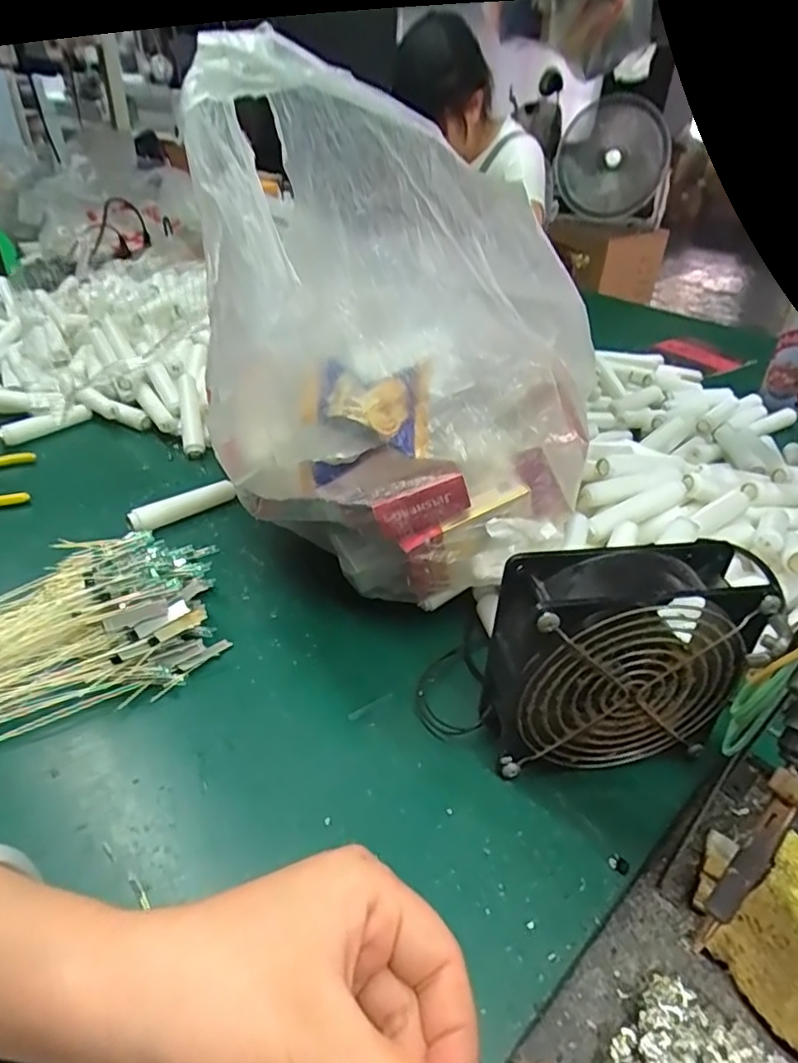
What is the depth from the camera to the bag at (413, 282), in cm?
34.1
